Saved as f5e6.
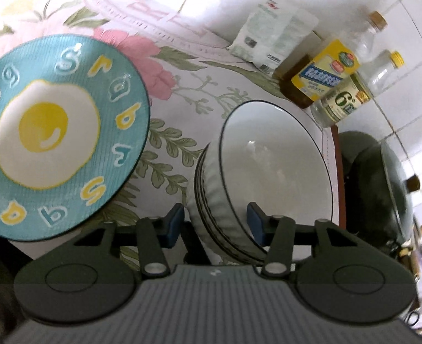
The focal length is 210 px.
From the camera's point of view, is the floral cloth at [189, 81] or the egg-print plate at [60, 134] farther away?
Probably the floral cloth.
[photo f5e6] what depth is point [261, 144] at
Approximately 187mm.
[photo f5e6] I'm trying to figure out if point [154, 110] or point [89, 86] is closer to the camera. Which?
Point [89, 86], it seems.
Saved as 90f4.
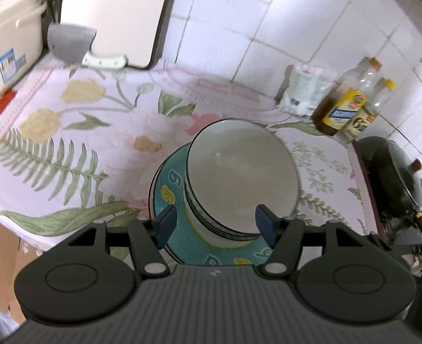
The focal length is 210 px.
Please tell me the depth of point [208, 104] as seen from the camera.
I'd say 416mm.
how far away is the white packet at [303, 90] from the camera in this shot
The depth is 438mm.
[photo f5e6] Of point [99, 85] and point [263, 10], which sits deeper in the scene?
Point [263, 10] is farther.
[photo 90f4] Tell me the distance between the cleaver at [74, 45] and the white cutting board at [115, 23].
My estimate is 122mm.
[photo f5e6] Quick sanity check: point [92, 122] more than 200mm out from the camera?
No
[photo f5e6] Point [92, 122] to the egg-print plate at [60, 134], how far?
I'd say 32mm.
